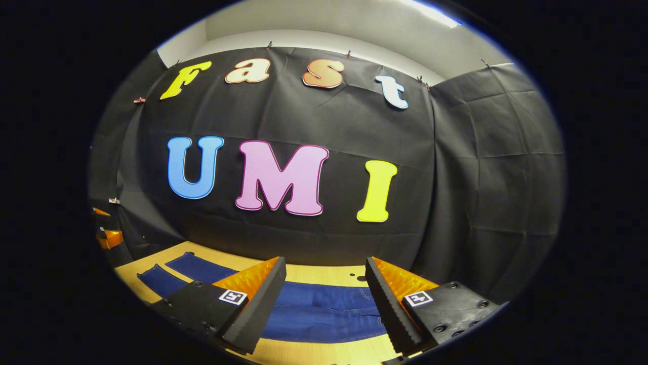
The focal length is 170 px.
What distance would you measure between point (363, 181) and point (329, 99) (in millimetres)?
489

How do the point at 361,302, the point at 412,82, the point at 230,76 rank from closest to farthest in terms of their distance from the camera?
the point at 361,302
the point at 230,76
the point at 412,82

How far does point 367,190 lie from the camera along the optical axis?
72.2 centimetres

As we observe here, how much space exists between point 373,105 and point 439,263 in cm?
103.7

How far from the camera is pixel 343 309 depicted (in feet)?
1.258

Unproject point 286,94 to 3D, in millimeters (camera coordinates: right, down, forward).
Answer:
(-187, -508, 654)

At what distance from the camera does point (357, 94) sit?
2.370 ft

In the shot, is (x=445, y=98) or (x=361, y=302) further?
(x=445, y=98)

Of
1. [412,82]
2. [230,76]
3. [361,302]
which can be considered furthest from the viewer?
[412,82]

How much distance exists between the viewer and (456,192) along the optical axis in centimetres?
65.2

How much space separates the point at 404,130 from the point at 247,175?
2.717 ft

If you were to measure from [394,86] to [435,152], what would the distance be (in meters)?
0.527

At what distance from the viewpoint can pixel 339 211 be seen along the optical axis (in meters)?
0.711

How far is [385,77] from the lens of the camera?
2.522 ft

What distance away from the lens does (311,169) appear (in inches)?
26.76

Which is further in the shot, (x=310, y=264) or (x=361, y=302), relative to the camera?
(x=310, y=264)

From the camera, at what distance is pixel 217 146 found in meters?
0.615

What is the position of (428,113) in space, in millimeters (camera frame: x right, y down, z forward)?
(676, -537, 801)

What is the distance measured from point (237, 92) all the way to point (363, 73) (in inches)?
29.05

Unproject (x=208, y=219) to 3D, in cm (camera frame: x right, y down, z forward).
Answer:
(-57.8, 18.5, 64.4)

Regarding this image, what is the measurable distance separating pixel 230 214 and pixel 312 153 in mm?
496

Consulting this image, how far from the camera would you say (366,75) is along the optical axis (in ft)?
2.441
